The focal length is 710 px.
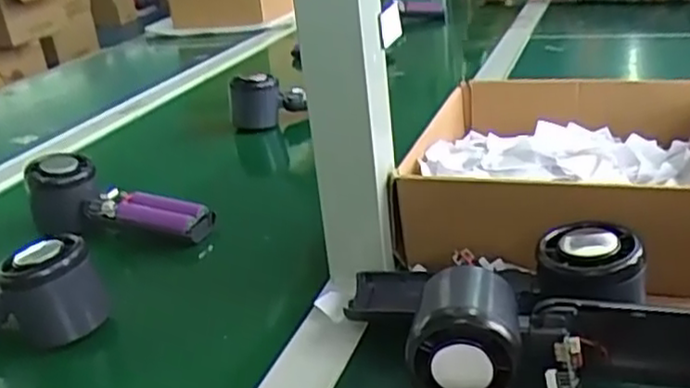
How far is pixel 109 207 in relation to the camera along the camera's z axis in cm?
57.9

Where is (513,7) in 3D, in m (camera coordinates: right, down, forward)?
(0.324, -0.357, 1.371)

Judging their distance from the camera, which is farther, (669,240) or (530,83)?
(530,83)

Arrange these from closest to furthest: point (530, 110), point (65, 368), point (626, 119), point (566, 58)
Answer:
point (65, 368) < point (626, 119) < point (530, 110) < point (566, 58)

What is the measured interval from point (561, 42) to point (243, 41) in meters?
0.594

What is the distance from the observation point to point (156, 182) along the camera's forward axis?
0.844 meters

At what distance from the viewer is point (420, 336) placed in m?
0.345

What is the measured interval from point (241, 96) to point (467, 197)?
1.364 ft

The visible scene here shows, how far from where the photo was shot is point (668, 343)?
341 millimetres

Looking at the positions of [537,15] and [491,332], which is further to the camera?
[537,15]

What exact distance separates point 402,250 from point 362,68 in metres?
0.131

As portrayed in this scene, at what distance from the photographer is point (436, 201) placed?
44.1 centimetres

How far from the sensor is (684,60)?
1029 mm

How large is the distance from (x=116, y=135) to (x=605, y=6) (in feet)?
2.804

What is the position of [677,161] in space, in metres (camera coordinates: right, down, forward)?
(0.238, -0.023, 0.510)

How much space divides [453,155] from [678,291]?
178 millimetres

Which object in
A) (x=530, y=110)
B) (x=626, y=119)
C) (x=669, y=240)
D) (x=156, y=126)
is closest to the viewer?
(x=669, y=240)

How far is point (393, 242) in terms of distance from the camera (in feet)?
1.540

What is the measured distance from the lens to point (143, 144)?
0.861 meters

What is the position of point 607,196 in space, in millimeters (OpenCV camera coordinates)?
(148, 1, 402)

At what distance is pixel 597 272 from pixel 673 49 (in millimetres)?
768

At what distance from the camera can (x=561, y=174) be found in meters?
0.460

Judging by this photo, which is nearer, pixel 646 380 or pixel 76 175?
pixel 646 380
